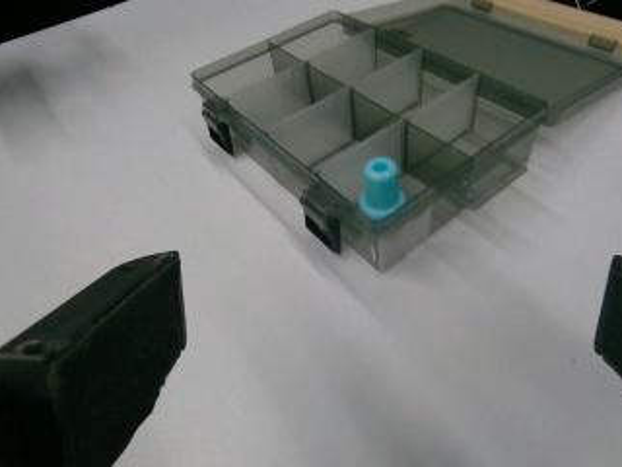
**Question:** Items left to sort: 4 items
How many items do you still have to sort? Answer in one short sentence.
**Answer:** I have 4 items left to sort.

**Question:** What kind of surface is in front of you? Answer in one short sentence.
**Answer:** It is a plain, white, flat surface.

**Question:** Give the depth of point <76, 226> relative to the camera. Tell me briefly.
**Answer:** Somewhere near 0.284 m.

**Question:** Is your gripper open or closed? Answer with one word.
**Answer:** Open

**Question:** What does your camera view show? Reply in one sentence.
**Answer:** An open, see-through grey compartment box has a small light-blue plastic piece in its nearest corner, with black gripper fingers at the left and right edges of the view.

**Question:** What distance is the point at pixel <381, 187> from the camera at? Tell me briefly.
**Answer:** I'd estimate 0.212 m.

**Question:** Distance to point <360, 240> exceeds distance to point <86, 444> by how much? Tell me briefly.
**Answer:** My estimate is 0.148 m.

